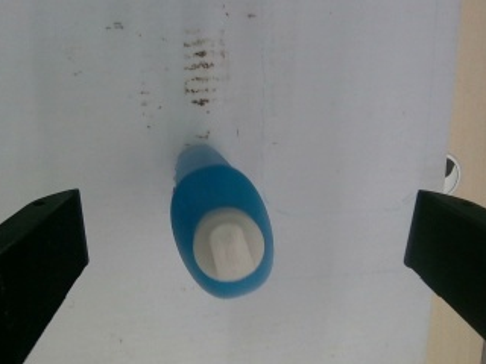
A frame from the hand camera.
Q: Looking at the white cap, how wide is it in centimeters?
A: 3.2 cm
